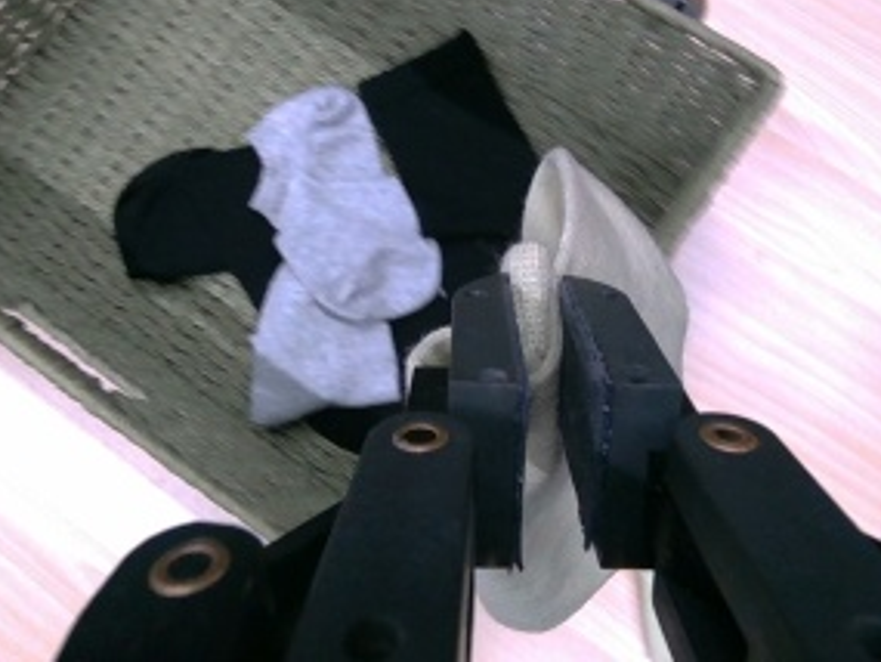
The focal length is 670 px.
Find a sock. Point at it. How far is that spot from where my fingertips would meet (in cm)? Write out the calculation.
Where the fingertips would meet: at (528, 329), depth: about 11.2 cm
Sock: at (440, 116), depth: about 37.9 cm
Forward = object depth - fingertip depth = 37.9 - 11.2 = 26.7 cm
Right of the fingertips: about -2.8 cm
Down from the fingertips: about -10.5 cm
Total distance = sqrt(forward^2 + right^2 + down^2) = sqrt(26.7^2 + (-2.8)^2 + (-10.5)^2) = 28.8 cm
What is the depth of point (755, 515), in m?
0.06
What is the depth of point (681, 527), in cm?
7.2
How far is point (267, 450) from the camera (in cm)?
34.4
